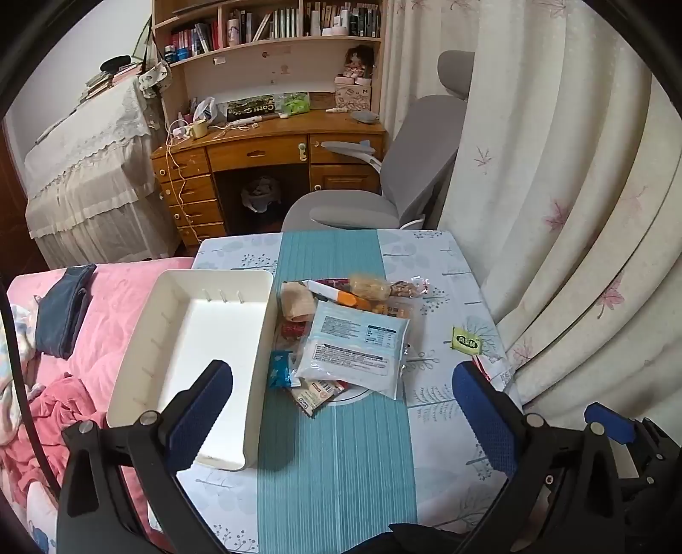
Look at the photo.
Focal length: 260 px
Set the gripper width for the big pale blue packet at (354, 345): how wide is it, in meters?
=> roughly 0.142 meters
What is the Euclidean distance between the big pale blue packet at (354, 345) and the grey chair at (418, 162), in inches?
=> Around 23.5 inches, point to point.
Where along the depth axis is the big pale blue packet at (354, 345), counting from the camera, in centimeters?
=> I'd say 37.0 centimeters.
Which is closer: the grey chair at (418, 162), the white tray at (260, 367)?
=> The white tray is closer.
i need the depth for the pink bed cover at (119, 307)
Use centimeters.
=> Estimated at 61.2 centimeters.
